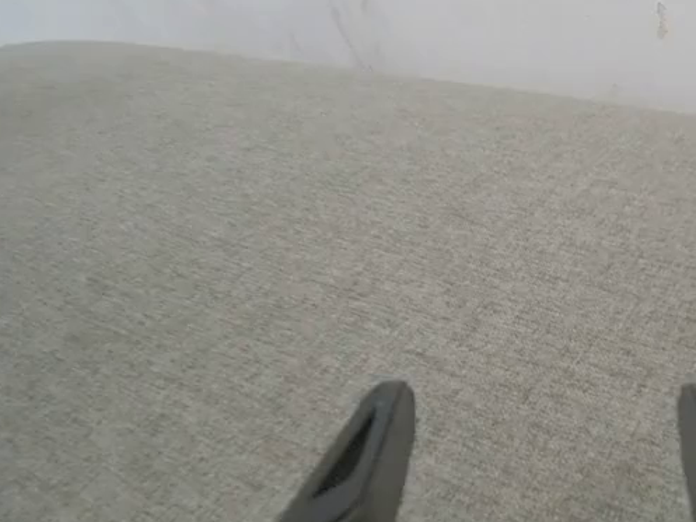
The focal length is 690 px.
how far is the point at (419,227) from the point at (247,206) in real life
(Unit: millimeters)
Taking depth into account, the point at (247,206) and the point at (419,227) are 67 mm apart.
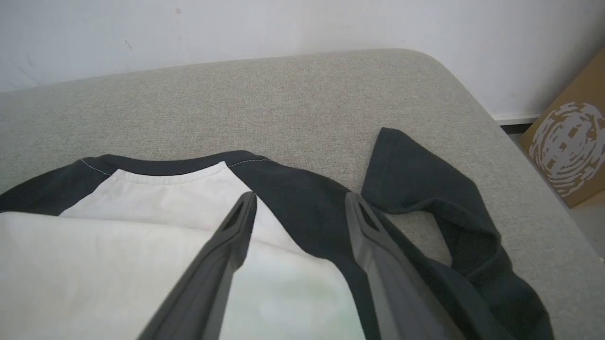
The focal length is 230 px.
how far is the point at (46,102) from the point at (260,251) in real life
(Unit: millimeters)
Taking depth into account, the point at (260,251) and the point at (46,102) are 396 mm apart.
